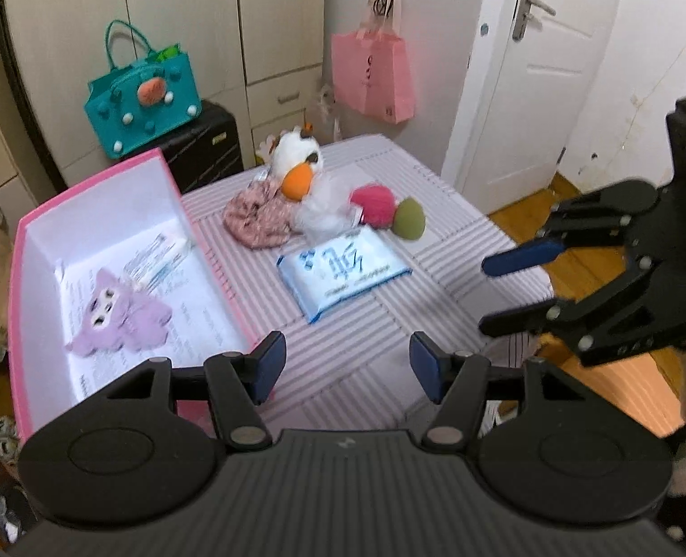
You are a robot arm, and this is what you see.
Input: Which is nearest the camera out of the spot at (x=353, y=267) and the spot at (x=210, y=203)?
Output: spot at (x=353, y=267)
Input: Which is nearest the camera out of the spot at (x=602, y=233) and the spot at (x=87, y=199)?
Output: spot at (x=602, y=233)
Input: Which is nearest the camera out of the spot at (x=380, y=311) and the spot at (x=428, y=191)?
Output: spot at (x=380, y=311)
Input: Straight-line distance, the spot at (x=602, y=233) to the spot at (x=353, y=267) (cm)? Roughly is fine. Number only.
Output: 25
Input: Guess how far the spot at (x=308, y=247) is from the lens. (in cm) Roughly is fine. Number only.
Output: 40
